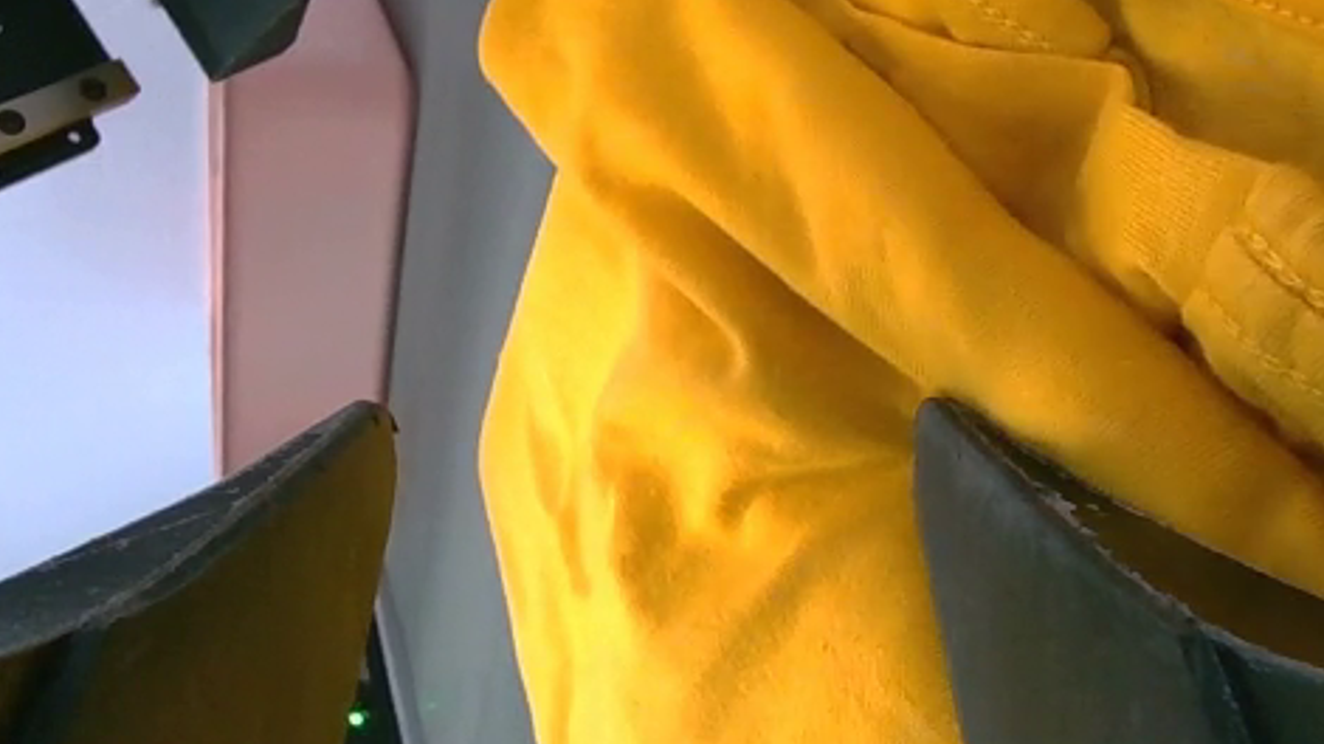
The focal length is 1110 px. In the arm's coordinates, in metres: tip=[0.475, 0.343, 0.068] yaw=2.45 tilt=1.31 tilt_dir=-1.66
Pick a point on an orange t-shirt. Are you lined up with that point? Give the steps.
Orange t-shirt: at (823, 460)
Spot straight below the gripper: (740, 418)
Error right in the image ≈ 0.009 m
Error up in the image ≈ -0.005 m
Image right, in the arm's axes = (cos(yaw), sin(yaw)) = (cos(2.45), sin(2.45)) = (-0.770, 0.638)
Image up, in the arm's axes = (-sin(yaw), cos(yaw)) = (-0.638, -0.770)
Move = error right × image right + error up × image up = 0.009 × (-0.770, 0.638) + (-0.005) × (-0.638, -0.770) = (-0.004, 0.010) m
Goal = tip + move = (0.475, 0.343) + (-0.004, 0.010) = (0.471, 0.353) m
Distance to move = √((-0.004)² + 0.010²) = 0.011 m
Lined up (within 0.02 m)? 0.011 < 0.02, so yes
